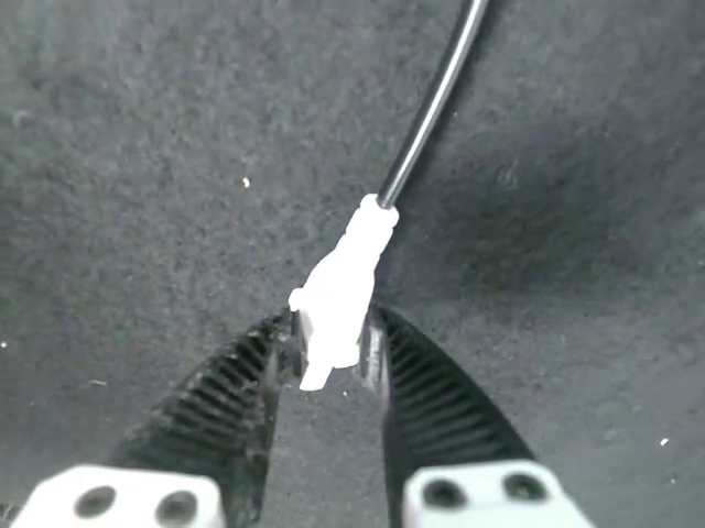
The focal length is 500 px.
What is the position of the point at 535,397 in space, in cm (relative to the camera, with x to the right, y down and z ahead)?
(5.7, 4.2, 15.0)

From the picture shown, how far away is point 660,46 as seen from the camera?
0.092 meters

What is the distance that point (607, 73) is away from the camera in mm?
95

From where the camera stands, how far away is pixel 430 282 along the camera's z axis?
0.413 ft

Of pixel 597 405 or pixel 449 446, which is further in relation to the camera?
pixel 597 405

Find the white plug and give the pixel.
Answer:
(333, 300)

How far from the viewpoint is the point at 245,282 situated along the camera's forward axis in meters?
0.128

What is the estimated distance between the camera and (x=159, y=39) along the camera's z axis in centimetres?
9.4

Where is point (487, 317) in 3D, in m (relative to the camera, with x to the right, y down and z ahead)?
(0.037, 0.016, 0.132)

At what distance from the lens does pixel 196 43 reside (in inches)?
3.73

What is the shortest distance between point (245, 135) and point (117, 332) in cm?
7.3

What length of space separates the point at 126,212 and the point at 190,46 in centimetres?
4.3

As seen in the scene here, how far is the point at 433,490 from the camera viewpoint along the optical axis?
0.076m

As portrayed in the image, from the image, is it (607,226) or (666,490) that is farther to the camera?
(666,490)

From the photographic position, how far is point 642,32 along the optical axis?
9.0cm

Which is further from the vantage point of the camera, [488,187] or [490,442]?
[488,187]

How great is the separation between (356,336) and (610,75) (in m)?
0.078

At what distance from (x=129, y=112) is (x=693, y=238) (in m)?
0.127
